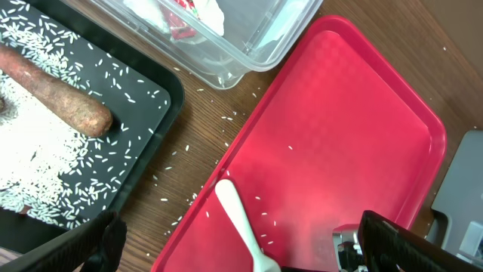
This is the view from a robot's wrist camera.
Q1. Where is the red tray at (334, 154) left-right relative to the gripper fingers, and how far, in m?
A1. 0.126m to the right.

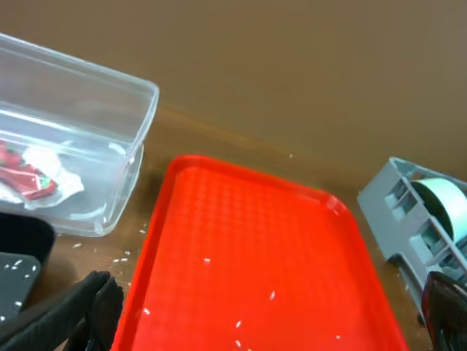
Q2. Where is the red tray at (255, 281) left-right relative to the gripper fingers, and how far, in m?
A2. 0.019m to the left.

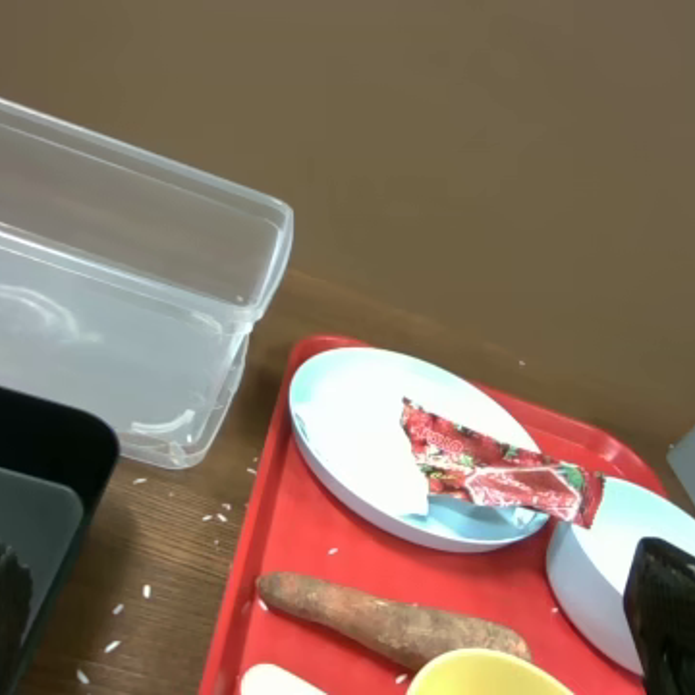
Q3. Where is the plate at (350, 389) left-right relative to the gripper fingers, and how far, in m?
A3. 0.016m to the right.

